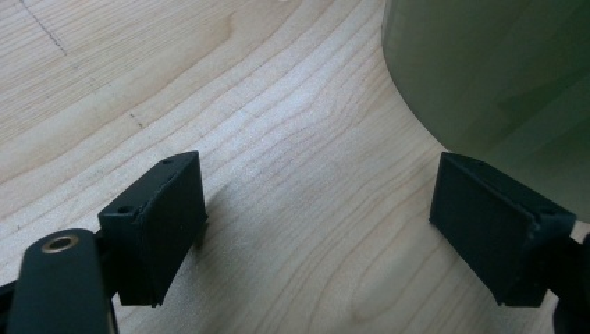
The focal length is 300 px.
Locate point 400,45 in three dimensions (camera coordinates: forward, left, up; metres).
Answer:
(0.116, -0.040, 0.047)

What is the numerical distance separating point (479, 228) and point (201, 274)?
8.0cm

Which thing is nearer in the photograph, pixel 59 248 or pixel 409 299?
pixel 59 248

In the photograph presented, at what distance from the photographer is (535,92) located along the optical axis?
75mm

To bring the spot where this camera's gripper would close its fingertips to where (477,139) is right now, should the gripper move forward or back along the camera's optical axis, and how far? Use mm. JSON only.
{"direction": "back", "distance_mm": 21}

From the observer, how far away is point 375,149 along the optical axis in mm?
115

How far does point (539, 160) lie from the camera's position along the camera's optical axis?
84mm

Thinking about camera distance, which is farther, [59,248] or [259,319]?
[259,319]

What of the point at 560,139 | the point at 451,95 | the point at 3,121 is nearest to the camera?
the point at 560,139

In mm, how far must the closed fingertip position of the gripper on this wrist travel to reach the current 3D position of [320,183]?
5

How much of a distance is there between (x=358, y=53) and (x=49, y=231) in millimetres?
138

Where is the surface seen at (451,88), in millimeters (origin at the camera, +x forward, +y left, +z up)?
(98, -51, 26)

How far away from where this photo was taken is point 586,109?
6.9 cm

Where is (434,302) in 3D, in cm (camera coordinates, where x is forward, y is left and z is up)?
(9.2, -4.3, -4.1)

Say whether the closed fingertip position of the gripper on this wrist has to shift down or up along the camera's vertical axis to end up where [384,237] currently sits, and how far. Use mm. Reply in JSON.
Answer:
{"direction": "down", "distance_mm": 21}

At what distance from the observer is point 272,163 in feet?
0.368

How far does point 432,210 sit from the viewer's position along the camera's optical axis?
10.2cm

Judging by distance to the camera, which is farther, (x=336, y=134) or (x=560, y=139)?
(x=336, y=134)

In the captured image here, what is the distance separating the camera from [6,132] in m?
0.117

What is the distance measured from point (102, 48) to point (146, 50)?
2.1 centimetres

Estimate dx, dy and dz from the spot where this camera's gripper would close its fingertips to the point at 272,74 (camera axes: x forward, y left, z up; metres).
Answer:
(0.019, 0.020, 0.042)

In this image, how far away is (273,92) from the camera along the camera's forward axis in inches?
4.97

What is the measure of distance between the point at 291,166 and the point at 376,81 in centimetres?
5.4

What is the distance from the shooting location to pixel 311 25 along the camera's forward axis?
0.472 feet

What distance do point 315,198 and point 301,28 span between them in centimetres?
8.5

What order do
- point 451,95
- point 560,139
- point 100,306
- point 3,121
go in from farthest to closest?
point 3,121
point 451,95
point 560,139
point 100,306

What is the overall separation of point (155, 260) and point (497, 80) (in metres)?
0.098
